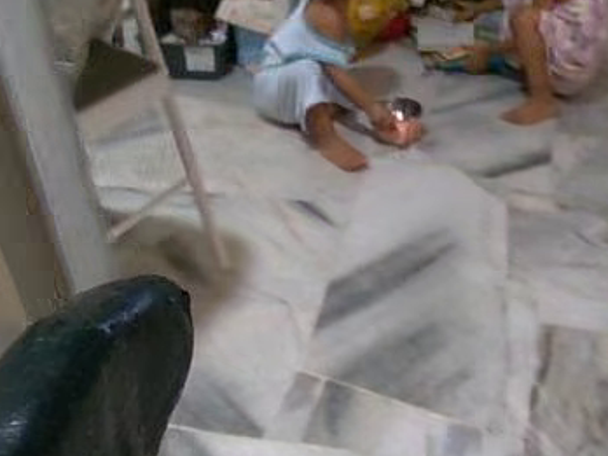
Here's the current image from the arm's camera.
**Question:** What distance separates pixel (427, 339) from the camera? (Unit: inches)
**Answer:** 45.4in

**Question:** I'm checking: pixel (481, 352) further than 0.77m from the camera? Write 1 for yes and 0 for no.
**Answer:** 1

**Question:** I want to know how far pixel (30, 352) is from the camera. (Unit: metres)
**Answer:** 0.074m

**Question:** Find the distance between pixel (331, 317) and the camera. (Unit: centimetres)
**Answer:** 119.6cm

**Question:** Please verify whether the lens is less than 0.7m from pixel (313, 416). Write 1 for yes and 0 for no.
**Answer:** 0

